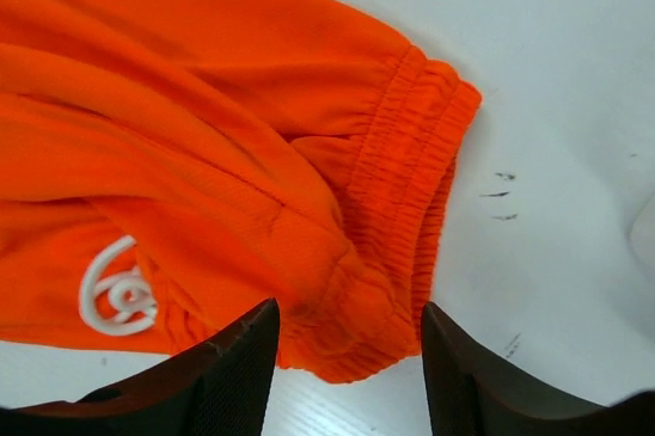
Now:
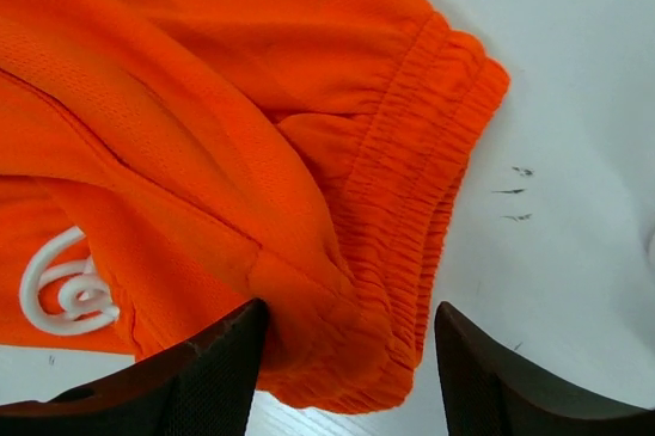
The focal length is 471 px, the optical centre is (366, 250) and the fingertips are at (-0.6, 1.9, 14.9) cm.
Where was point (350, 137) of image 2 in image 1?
[347, 154]
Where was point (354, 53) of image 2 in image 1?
[346, 85]
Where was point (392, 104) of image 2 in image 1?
[380, 125]
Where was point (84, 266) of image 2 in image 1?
[130, 273]
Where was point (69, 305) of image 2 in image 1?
[120, 305]
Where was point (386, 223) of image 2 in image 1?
[382, 226]
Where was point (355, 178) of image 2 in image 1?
[353, 188]
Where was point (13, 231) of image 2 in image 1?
[71, 249]
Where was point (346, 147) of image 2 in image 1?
[343, 163]
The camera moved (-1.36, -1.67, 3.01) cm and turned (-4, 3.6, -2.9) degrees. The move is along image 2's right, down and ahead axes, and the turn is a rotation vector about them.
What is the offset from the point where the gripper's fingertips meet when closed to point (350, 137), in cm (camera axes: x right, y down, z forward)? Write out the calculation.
Match in image 1: (347, 154)
Lens distortion: small
Without the rotation = (347, 154) rotated by (4, -3.6, 2.9) degrees = (323, 117)
Shift in x = 323 - 350 = -27 px
Pixels from centre = 323 - 366 = -43 px
Depth = (focal length * move right - pixels from centre * move ahead) / shift = (471 * (-1.36) - (-43) * 3.01) / (-27) = (-640.56 - (-129.43)) / (-27) = -511.13 / (-27) = 18.9 cm
Right of the camera = (x - centre x) * depth / focal length = (350 - 366) * 18.9 / 471 = -0.6 cm
Down from the camera = (y - centre y) * depth / focal length = (137 - 250) * 18.9 / 471 = -4.5 cm
Offset = (right, down, depth) - fingertips = (-0.6, -4.5, 18.9) - (-0.6, 1.9, 14.9) = (0.0, -6.4, 4.0) cm
Between the fingers? no
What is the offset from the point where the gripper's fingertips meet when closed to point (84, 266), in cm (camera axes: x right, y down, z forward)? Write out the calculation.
Match in image 1: (130, 273)
Lens distortion: small
Without the rotation = (130, 273) rotated by (4, -3.6, 2.9) degrees = (92, 227)
Shift in y = 227 - 266 = -39 px
Pixels from centre = 227 - 250 = -23 px
Depth = (focal length * move down - pixels from centre * move ahead) / shift = (471 * (-1.67) - (-23) * 3.01) / (-39) = (-786.57 - (-69.23)) / (-39) = -717.34 / (-39) = 18.4 cm
Right of the camera ≈ -11.2 cm
Down from the camera ≈ 0.6 cm
Offset = (right, down, depth) - fingertips = (-11.2, 0.6, 18.4) - (-0.6, 1.9, 14.9) = (-10.6, -1.3, 3.5) cm
Between the fingers? no
